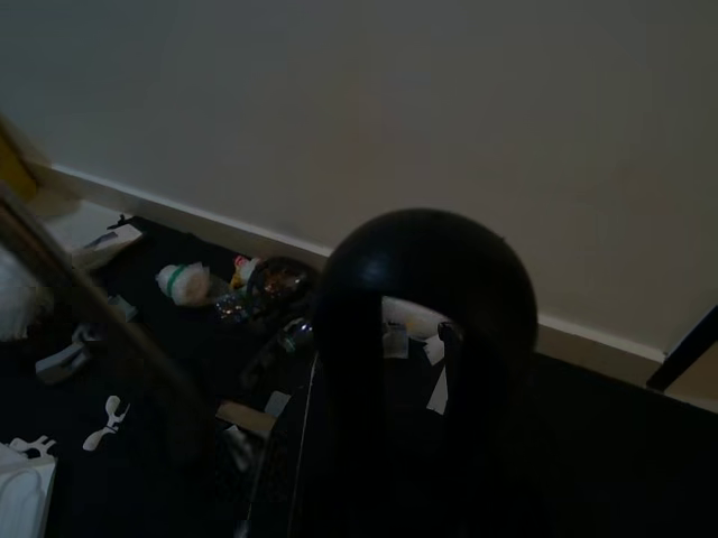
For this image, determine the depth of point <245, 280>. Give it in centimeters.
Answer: 79 cm
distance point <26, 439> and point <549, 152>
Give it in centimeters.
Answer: 80 cm
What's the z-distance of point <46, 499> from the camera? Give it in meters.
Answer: 0.61 m
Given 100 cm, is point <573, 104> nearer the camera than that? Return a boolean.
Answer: True
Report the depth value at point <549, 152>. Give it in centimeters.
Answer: 47 cm
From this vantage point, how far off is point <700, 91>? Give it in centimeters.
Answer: 37 cm
